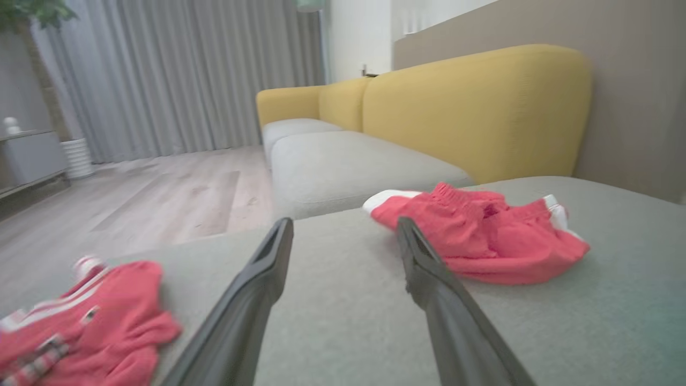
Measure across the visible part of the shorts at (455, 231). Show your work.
Physical span ≈ 21.6 cm
Edge pixels: (379, 223), (588, 246)
Span in the image = √((588 - 379)² + (246 - 223)²) = 210 px
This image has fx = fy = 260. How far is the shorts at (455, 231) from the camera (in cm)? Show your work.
Distance = focal length × physical span / span in the image = 260 × 21.6 / 210 = 26.7 cm
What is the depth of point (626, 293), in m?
0.242
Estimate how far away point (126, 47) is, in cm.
273.5
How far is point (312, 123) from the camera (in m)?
2.113
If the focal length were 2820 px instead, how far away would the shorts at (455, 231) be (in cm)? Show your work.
Distance = focal length × physical span / span in the image = 2820 × 21.6 / 210 = 290.1 cm
